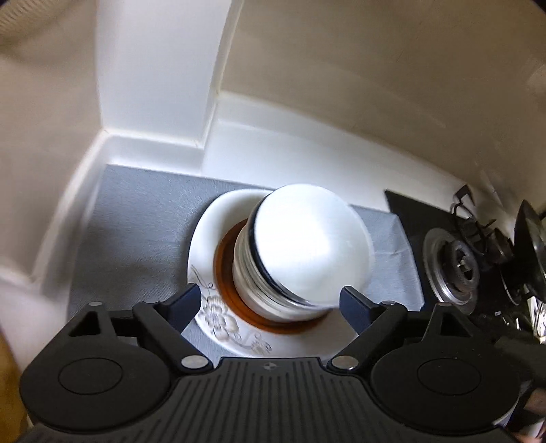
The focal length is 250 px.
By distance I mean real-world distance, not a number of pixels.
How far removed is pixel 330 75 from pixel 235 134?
199mm

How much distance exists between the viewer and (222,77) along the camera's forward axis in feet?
1.230

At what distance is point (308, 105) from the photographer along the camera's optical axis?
42.8cm

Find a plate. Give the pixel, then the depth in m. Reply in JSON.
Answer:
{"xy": [205, 245], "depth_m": 0.276}

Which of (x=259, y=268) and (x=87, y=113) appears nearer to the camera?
(x=259, y=268)

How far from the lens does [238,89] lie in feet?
1.311

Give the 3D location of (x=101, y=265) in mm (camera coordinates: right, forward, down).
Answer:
(-189, 241, 41)

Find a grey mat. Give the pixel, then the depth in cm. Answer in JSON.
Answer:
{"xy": [137, 218], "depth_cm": 28.3}

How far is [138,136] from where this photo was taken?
11.78 inches

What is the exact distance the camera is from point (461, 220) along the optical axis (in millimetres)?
556

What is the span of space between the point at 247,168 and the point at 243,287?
22.1 centimetres

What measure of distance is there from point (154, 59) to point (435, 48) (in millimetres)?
441

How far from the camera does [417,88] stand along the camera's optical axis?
0.373 m

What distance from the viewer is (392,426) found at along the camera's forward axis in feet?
0.119

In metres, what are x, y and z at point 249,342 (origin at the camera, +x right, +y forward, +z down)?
(-0.021, 0.241, 0.114)

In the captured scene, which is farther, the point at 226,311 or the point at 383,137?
the point at 383,137

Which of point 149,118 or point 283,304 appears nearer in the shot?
point 283,304

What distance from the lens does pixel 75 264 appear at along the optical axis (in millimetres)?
227

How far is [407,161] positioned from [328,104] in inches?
9.41
